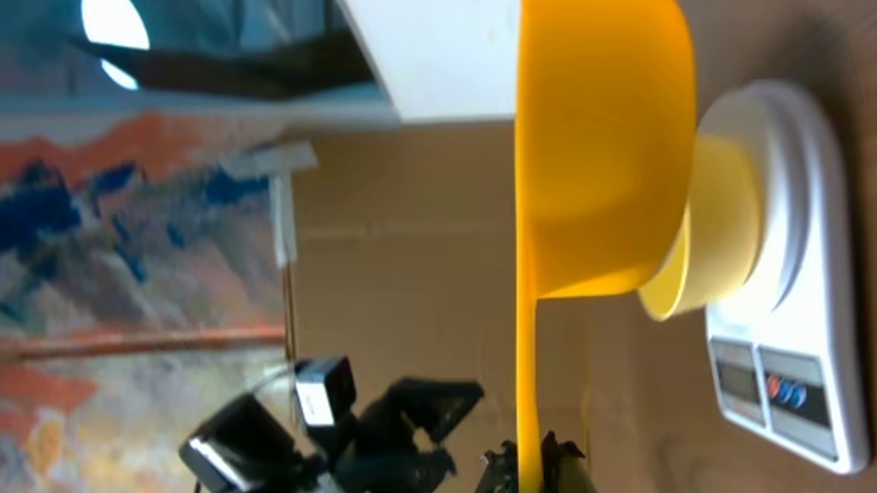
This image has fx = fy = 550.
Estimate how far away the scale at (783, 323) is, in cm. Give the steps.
Physical size ≈ 21.6 cm
Edges: (760, 81), (794, 451)
Size in pixels = √((794 − 760)² + (451 − 81)²) = 372 px
Depth = focal length × physical size / size in pixels = 550 × 21.6 / 372 = 31.9 cm
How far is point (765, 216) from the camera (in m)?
0.293
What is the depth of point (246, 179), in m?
1.111
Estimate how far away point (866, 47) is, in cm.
26.3
